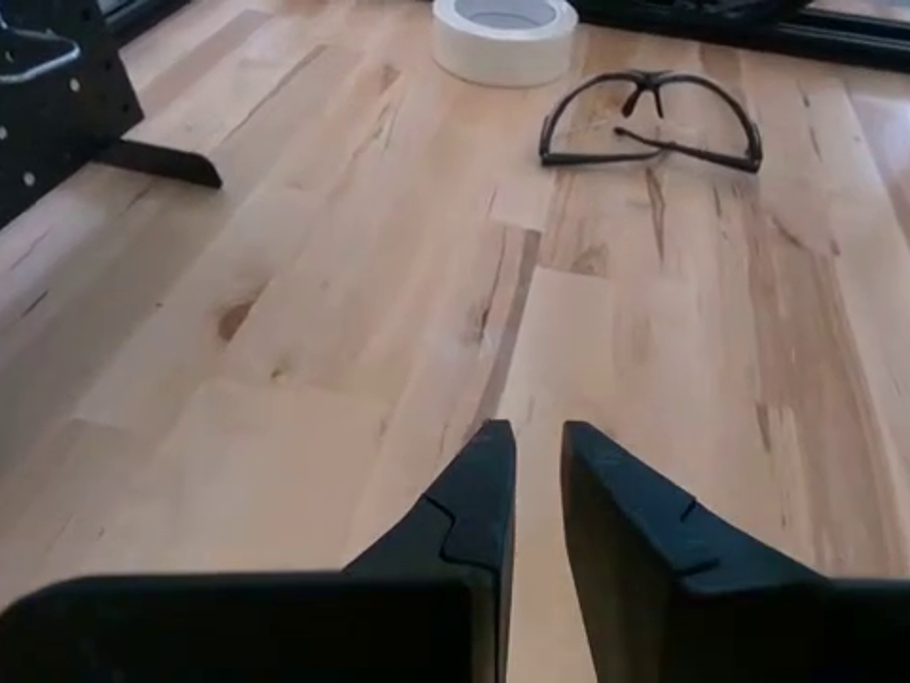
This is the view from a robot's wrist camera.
Would the gripper still be short of the white tape roll seen at (505,35) after advancing 640 millimetres in the direction it points? No.
How far above or below the gripper's pointing line is the white tape roll seen at (505,35) in the wrist camera image, in millimeters? You need 119 millimetres up.
What lateral offset do the fingertips have to make up to be aligned with the white tape roll seen at (505,35), in millimeters? I'd say 5 millimetres to the left.
